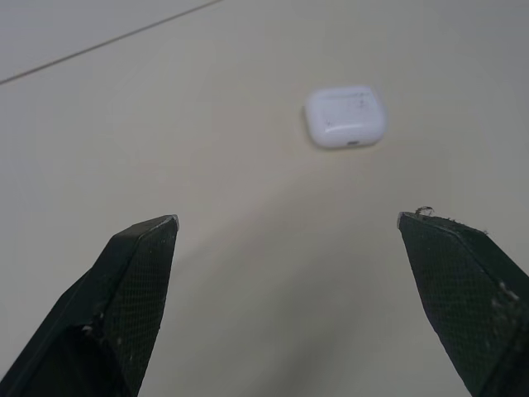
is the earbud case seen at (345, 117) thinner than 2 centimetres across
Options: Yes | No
No
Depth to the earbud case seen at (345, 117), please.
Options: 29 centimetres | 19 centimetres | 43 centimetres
19 centimetres
